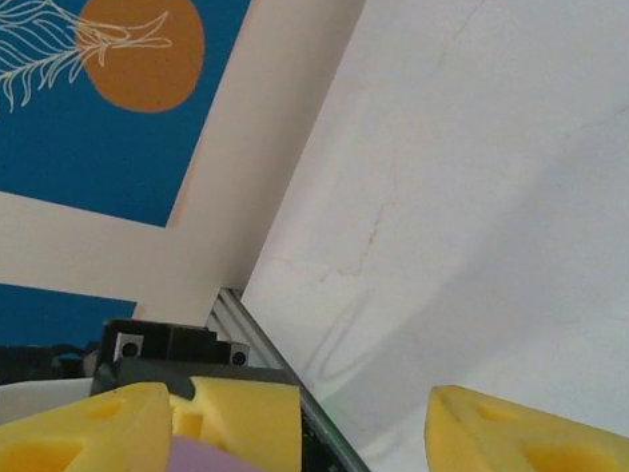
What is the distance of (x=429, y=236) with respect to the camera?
531 millimetres

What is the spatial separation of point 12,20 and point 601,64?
0.586 meters

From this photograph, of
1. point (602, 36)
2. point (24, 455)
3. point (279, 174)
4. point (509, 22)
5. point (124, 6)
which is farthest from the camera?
point (279, 174)

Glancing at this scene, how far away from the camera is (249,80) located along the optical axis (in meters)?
0.717

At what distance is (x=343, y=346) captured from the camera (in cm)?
59.6

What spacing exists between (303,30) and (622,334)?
55.3cm

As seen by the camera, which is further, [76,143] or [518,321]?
[76,143]

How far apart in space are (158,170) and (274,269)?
0.209m

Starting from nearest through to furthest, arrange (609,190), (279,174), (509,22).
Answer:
(609,190) < (509,22) < (279,174)

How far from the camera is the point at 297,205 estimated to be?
723 millimetres

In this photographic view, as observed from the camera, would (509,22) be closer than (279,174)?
Yes

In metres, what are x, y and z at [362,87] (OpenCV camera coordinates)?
(0.060, -0.188, 0.661)

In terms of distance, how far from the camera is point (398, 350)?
0.532m

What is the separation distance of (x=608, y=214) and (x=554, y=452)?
0.381 meters

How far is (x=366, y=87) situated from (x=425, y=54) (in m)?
0.093

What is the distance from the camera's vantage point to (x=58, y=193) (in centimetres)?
65.0

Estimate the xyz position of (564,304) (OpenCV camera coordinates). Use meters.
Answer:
(0.192, 0.052, 0.413)

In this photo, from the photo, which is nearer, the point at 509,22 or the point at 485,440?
the point at 485,440

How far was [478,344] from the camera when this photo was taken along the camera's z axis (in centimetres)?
46.4

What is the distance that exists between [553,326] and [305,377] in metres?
0.311

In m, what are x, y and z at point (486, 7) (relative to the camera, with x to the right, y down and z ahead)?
(0.174, -0.232, 0.530)

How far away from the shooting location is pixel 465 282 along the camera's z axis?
1.599 ft

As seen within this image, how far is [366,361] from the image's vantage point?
56.4 cm
